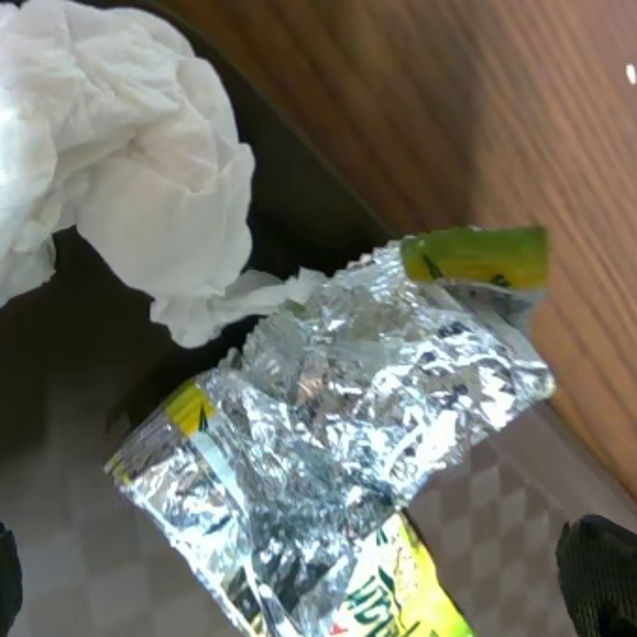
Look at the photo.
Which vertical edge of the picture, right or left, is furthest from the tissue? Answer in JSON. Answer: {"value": "right"}
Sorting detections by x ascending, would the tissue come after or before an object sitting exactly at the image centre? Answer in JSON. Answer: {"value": "before"}
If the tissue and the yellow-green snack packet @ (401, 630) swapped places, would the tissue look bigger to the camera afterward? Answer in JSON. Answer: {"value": "no"}
